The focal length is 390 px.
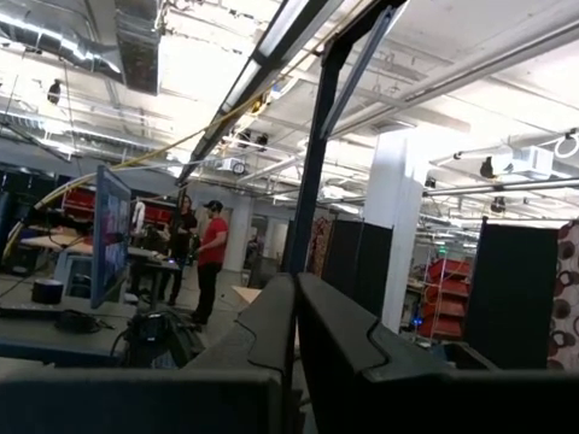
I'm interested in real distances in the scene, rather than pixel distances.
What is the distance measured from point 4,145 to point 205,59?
3528 mm

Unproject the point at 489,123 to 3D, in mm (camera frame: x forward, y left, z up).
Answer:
(4451, -2182, 1026)

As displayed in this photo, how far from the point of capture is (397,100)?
3898mm

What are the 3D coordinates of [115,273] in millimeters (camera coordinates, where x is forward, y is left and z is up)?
(1397, 646, -208)

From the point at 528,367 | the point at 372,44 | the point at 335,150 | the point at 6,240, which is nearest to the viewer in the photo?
the point at 372,44

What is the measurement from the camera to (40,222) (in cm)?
119.2

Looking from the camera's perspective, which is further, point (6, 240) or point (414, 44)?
point (414, 44)

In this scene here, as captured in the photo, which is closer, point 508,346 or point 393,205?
point 508,346

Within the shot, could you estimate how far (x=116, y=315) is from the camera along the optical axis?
1.467 m

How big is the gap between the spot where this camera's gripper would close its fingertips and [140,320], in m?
0.647

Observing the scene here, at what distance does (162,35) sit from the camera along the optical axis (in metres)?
3.188

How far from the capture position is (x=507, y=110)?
4.072 metres

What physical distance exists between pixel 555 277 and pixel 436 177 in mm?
3757

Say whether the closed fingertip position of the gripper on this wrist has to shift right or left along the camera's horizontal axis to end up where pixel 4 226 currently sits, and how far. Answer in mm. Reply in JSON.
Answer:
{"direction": "left", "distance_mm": 823}

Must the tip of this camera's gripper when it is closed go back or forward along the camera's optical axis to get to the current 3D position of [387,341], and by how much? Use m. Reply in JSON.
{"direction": "back", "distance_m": 0.042}

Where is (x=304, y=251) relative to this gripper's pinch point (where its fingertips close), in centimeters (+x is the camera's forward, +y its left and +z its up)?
(82.5, -3.2, -6.2)

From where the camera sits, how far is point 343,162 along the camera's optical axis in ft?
18.401

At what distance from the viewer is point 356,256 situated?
3785 millimetres

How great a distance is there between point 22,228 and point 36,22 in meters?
3.229

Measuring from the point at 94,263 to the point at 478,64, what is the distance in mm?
3191

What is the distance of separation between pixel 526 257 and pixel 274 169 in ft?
12.599

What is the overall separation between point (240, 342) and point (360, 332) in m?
0.022

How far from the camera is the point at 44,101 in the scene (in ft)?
16.637

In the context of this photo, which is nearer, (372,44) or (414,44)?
(372,44)

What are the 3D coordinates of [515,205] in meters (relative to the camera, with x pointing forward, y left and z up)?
(5.649, -3.131, 0.157)

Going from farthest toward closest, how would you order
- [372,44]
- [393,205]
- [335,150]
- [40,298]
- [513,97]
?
[335,150] > [393,205] > [513,97] > [40,298] > [372,44]

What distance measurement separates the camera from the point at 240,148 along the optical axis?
578.4 centimetres
